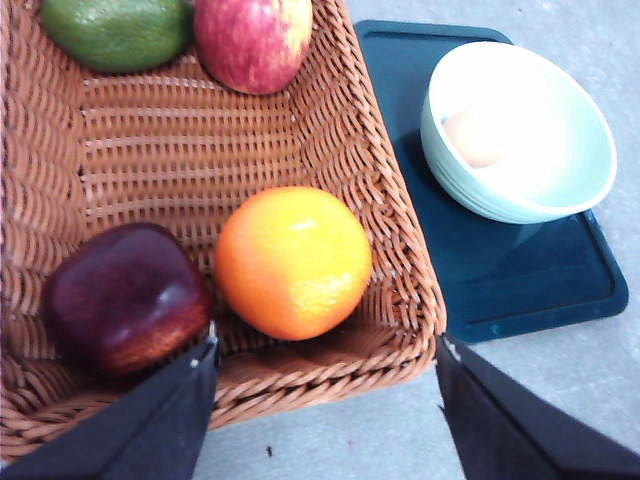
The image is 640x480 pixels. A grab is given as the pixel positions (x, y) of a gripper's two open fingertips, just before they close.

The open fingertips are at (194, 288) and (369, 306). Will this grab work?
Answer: No

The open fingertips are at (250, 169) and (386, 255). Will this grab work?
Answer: No

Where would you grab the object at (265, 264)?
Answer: [[214, 216], [363, 311]]

